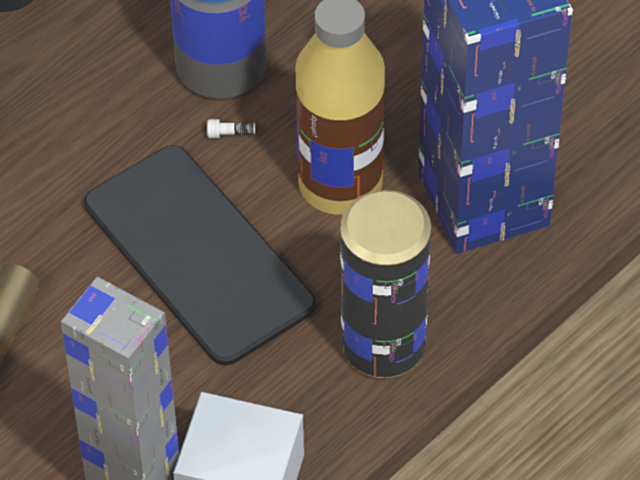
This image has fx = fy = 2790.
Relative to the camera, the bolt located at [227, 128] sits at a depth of 1.83 m.
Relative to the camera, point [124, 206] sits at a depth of 1.80 m.
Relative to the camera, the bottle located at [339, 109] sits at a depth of 1.71 m.
